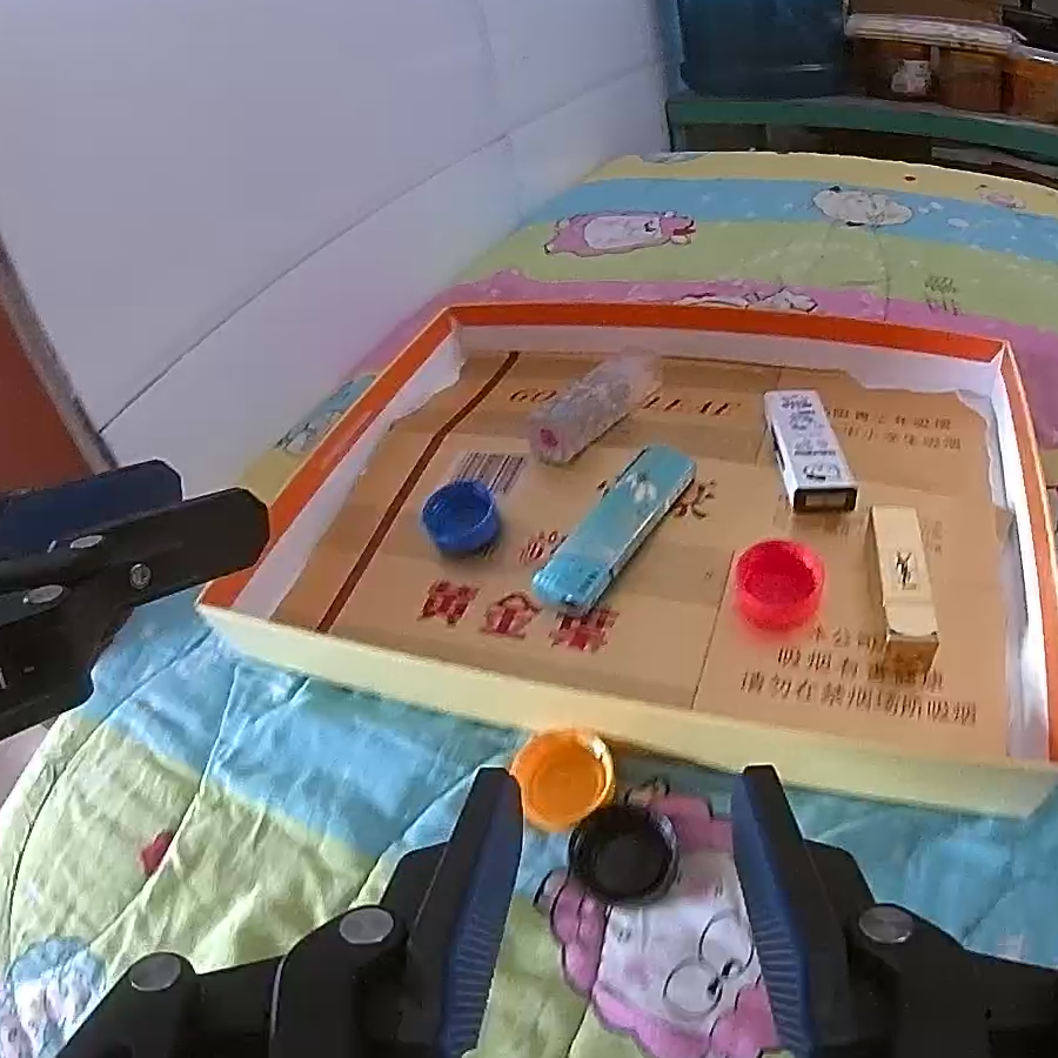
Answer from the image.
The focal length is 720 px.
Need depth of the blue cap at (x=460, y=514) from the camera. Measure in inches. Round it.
11 inches

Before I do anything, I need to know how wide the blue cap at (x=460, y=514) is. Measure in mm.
30 millimeters

